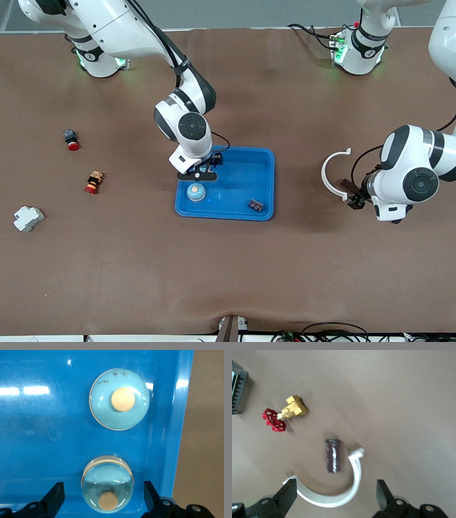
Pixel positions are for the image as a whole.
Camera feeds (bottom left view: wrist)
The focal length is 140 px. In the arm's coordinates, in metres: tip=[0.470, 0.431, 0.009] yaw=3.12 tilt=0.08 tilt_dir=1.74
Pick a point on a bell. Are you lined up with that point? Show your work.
Bell: pixel (120, 399)
Going straight down, the gripper lands at: (103, 483)
Gap right in the picture ~ 0.017 m
Gap up in the picture ~ 0.097 m
Picture right, in the arm's axes = (cos(yaw), sin(yaw)) = (cos(3.12), sin(3.12)) = (-1.000, 0.022)
Picture up, in the arm's axes = (-sin(yaw), cos(yaw)) = (-0.022, -1.000)
Move = gap right * picture right + gap up * picture up = 0.017 * (-1.000, 0.022) + 0.097 * (-0.022, -1.000) = (-0.019, -0.097) m
Target = tip + move = (0.470, 0.431) + (-0.019, -0.097) = (0.451, 0.334) m
Length of the move = sqrt((-0.019)**2 + (-0.097)**2) = 0.099 m
Lined up (within 0.02 m)? 0.099 >= 0.02, so no
